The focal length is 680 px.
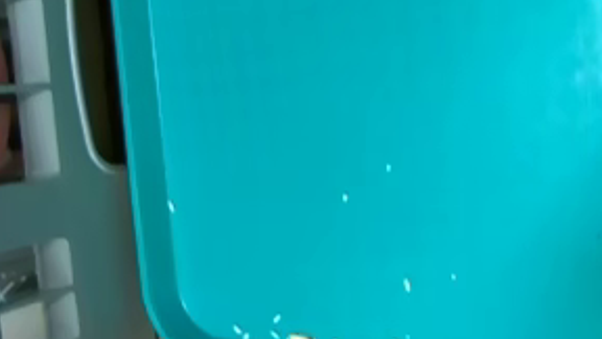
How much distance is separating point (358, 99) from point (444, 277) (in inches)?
4.07

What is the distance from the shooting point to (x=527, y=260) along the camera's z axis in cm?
32.1

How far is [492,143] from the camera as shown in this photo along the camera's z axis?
32.3 cm

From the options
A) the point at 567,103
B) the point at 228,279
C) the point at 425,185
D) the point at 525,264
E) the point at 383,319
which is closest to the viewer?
the point at 567,103

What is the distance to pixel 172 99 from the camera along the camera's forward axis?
1.415ft

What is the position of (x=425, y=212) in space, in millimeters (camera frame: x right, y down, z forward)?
(65, 22, 348)

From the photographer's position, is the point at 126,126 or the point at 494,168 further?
the point at 126,126

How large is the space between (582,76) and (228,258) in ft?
0.77

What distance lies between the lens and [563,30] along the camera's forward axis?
296mm

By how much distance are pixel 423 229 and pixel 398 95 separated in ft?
0.23

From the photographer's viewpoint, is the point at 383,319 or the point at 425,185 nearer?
the point at 425,185

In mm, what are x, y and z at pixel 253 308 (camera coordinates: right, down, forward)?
(-25, 82, 418)

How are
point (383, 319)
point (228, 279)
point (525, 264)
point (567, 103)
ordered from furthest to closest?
point (228, 279), point (383, 319), point (525, 264), point (567, 103)

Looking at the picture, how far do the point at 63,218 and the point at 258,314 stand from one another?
0.12m

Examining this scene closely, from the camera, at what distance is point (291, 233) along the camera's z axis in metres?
0.40

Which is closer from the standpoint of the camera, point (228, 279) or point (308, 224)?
point (308, 224)

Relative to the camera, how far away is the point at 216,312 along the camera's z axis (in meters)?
0.43

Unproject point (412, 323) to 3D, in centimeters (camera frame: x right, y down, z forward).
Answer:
(6.1, 8.2, 36.0)

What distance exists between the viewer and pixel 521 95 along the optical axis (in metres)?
0.31

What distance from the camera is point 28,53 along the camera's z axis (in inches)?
16.05

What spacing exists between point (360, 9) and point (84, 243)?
0.21 meters

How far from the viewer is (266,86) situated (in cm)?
39.2

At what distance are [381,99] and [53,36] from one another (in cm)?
19.3
